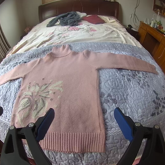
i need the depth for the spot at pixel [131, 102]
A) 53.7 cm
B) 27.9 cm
B
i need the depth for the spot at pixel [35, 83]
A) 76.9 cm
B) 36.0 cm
B
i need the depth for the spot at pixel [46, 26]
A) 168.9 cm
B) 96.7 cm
B
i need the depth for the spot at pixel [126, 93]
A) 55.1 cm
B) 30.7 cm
B
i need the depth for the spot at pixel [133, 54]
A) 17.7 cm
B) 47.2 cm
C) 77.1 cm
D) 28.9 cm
B
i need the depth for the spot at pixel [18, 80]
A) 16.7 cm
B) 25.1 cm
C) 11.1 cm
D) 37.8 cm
D
